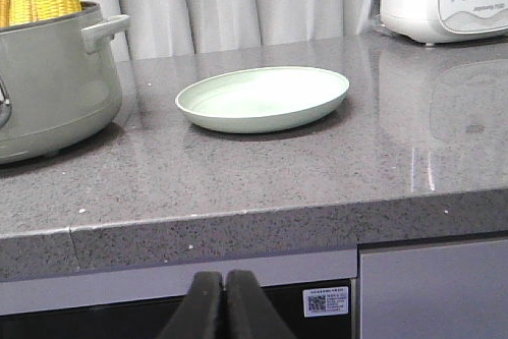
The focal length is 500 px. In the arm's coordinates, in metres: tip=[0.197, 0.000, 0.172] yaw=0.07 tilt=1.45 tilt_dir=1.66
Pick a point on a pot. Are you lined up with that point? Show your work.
Pot: at (17, 92)
Where the gripper would land if lowered straight down: (225, 309)
Error right in the image ≈ -0.194 m
Error up in the image ≈ 0.363 m
Image right, in the arm's axes = (cos(yaw), sin(yaw)) = (cos(0.07), sin(0.07)) = (0.998, 0.070)
Image up, in the arm's axes = (-sin(yaw), cos(yaw)) = (-0.070, 0.998)
Move = error right · image right + error up · image up = -0.194 · (0.998, 0.070) + 0.363 · (-0.070, 0.998) = (-0.219, 0.349) m
New position = tip + move = (0.197, 0.000) + (-0.219, 0.349) = (-0.022, 0.349) m
Distance to move = √((-0.219)² + 0.349²) = 0.412 m
Lined up (within 0.02 m)? 0.412 ≥ 0.02, so no
